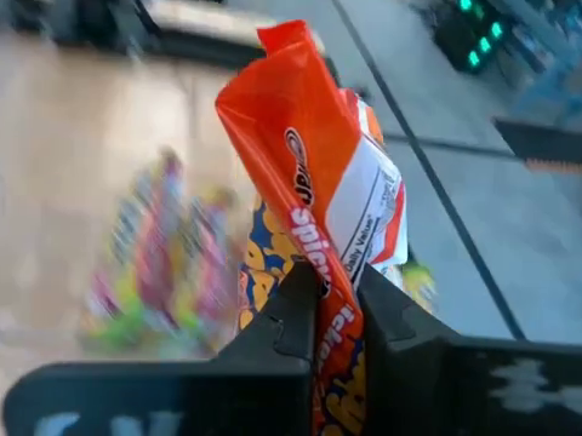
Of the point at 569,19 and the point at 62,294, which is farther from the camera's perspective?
the point at 569,19

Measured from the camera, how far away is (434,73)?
2988mm

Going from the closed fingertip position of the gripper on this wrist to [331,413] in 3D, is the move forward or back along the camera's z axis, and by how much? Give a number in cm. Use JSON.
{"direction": "back", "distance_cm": 2.3}

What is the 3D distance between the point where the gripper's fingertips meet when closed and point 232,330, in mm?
272

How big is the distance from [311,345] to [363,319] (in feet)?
0.064

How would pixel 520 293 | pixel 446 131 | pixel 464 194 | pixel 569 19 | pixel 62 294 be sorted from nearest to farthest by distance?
pixel 62 294 → pixel 520 293 → pixel 464 194 → pixel 446 131 → pixel 569 19

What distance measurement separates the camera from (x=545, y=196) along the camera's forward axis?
2.440m

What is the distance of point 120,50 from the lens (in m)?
0.534

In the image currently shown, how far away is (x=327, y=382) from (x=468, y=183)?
2374 mm

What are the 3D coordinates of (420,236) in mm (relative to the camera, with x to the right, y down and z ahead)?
(596, 87, 1852)

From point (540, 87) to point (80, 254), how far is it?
3.570 meters

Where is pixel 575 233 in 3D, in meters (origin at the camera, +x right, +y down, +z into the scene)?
(1.630, 0.087, 2.310)

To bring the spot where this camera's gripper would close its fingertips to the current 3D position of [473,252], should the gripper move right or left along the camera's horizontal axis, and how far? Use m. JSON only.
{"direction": "right", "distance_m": 0.861}

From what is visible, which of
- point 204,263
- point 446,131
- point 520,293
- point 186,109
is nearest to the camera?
point 204,263

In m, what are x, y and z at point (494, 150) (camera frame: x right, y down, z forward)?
(1.303, -0.432, 2.578)

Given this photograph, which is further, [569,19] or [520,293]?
[569,19]

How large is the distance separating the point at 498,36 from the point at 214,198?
10.933ft

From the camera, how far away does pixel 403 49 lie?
305.4 cm

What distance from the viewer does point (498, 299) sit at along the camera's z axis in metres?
1.768

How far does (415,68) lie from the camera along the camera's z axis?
291.3 centimetres

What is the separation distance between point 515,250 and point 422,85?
1352 mm

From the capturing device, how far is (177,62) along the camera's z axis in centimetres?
57.1

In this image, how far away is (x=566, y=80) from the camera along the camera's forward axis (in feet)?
10.191

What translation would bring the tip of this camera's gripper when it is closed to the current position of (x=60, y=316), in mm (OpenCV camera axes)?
(-196, 62, 205)

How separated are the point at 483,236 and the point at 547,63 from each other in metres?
2.099

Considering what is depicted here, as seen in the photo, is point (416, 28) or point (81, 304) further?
point (416, 28)

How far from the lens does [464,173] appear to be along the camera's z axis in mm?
2288
